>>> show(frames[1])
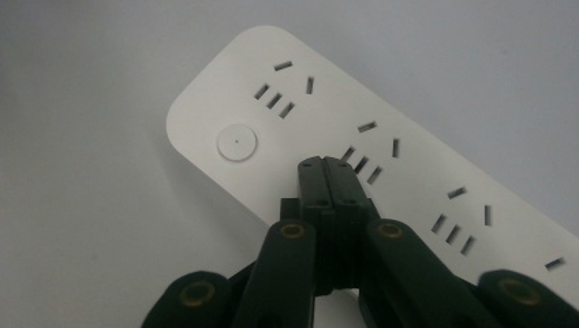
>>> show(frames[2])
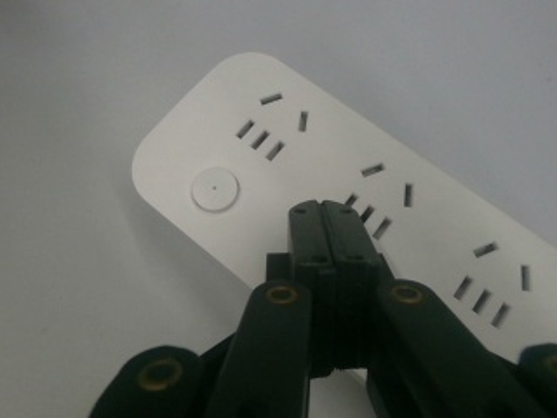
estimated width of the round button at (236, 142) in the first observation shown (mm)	14
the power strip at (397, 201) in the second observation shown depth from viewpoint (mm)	120
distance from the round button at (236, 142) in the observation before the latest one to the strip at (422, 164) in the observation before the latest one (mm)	72
